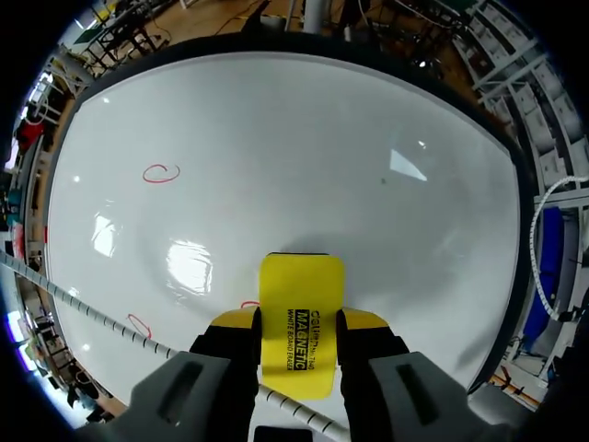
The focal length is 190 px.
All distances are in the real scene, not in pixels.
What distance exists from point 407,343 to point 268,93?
27.7cm

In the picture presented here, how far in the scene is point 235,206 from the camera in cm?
14.4

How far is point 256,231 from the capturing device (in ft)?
0.473

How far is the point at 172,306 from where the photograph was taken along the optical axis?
0.454 feet

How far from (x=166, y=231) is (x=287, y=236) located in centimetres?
10.8

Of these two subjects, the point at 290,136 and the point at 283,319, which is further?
the point at 290,136

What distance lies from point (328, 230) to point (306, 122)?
9.3 centimetres

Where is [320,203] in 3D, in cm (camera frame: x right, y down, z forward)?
(1.6, -1.6, 14.7)

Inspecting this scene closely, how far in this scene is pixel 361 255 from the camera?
0.482 feet

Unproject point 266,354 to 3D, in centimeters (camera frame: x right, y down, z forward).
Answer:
(-1.9, 7.4, 9.2)

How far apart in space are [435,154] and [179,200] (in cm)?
24.9

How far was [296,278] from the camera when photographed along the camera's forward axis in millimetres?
100

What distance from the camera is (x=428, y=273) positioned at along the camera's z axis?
14.9cm

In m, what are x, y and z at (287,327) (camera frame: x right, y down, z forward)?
(-0.006, 0.055, 0.095)

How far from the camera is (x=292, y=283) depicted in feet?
0.328

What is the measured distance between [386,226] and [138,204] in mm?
228

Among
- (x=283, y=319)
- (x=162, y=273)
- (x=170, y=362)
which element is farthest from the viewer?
(x=162, y=273)

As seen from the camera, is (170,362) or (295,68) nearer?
(170,362)

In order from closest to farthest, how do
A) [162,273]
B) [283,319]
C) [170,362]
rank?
1. [170,362]
2. [283,319]
3. [162,273]

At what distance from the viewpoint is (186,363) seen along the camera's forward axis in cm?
4.6

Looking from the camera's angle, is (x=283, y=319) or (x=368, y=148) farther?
(x=368, y=148)

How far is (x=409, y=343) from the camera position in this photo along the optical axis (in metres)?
0.147
